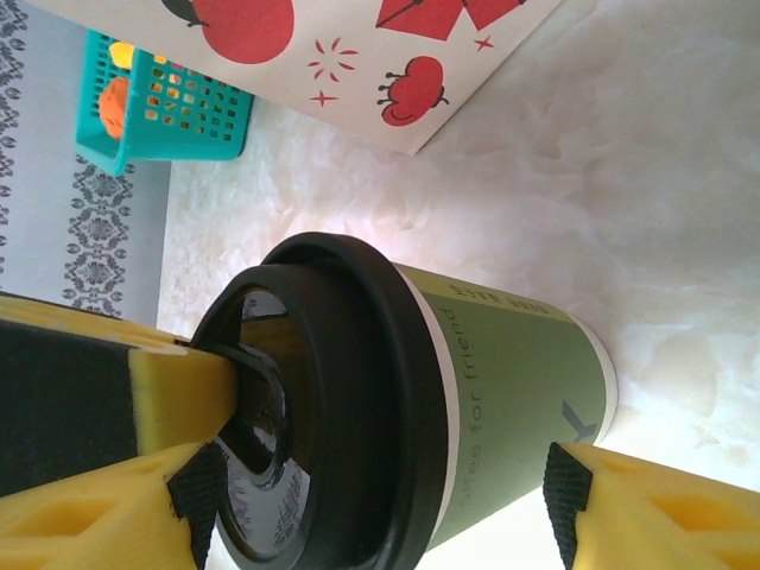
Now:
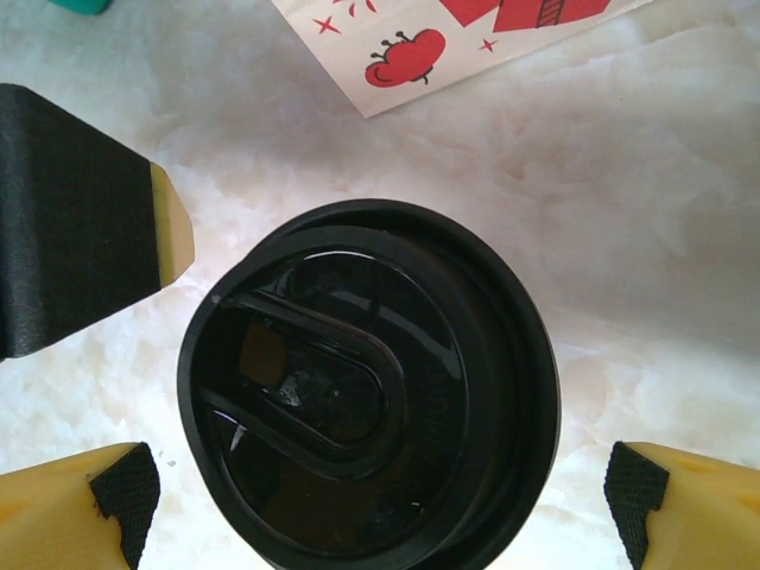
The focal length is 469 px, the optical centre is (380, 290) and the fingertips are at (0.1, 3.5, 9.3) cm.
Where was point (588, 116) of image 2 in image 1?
[612, 61]
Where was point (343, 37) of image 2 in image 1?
[343, 100]
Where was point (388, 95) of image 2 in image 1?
[419, 128]
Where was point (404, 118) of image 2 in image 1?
[443, 142]
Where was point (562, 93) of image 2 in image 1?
[578, 49]
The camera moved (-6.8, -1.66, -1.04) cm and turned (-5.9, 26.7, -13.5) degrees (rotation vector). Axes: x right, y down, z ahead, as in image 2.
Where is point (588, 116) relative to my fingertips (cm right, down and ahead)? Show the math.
Match in image 1: (612, 61)
Lens distortion: small
Without the rotation = (612, 61) rotated by (5.9, -26.7, 13.5) degrees = (430, 65)
Parallax in x = 430 − 588 = -158 px
Pixels from centre = 430 − 380 = 50 px
Depth = (focal length × move right − pixels from centre × move ahead) / parallax = (469 × (-6.8) − 50 × (-1.04)) / (-158) = (-3189.2 − (-52)) / (-158) = -3137.2 / (-158) = 19.9 cm
Right of the camera = (x − centre x) × depth / focal length = (588 − 380) × 19.9 / 469 = 8.8 cm
Down from the camera = (y − centre y) × depth / focal length = (116 − 290) × 19.9 / 469 = -7.4 cm
From the fingertips = (right, down, depth) − fingertips = (8.8, -7.4, 19.9) − (0.1, 3.5, 9.3) = (8.7, -10.9, 10.6) cm
Would closing now pinch that exact spot? no
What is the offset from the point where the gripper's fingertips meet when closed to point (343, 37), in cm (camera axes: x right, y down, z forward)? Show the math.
Match in image 1: (343, 100)
Lens distortion: small
Without the rotation = (343, 100) rotated by (5.9, -26.7, 13.5) degrees = (155, -24)
Parallax in x = 155 − 343 = -188 px
Pixels from centre = 155 − 380 = -225 px
Depth = (focal length × move right − pixels from centre × move ahead) / parallax = (469 × (-6.8) − (-225) × (-1.04)) / (-188) = (-3189.2 − 234) / (-188) = -3423.2 / (-188) = 18.2 cm
Right of the camera = (x − centre x) × depth / focal length = (343 − 380) × 18.2 / 469 = -1.4 cm
Down from the camera = (y − centre y) × depth / focal length = (37 − 290) × 18.2 / 469 = -9.8 cm
From the fingertips = (right, down, depth) − fingertips = (-1.4, -9.8, 18.2) − (0.1, 3.5, 9.3) = (-1.5, -13.3, 8.9) cm
Would closing now pinch that exact spot? no
